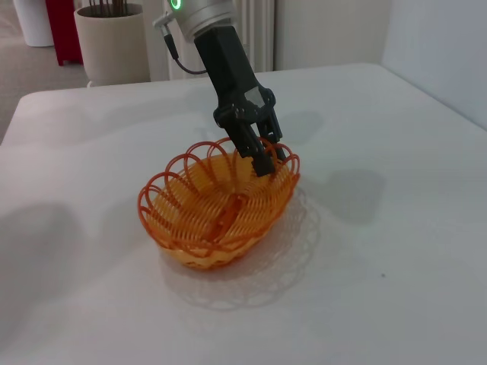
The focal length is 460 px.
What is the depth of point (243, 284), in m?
0.353
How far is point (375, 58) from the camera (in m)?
0.872
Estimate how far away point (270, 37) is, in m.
1.533
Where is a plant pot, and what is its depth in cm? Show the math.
Location: (110, 39)
Opposite edges: (79, 45), (145, 37)
Size in the image = √((145 - 79)² + (45 - 37)²) = 66 px
Actual size ≈ 26.1 cm
Distance from the camera = focal length × actual size / size in the image = 460 × 26.1 / 66 = 181.9 cm
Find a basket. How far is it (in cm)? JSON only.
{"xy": [214, 209], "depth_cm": 43.1}
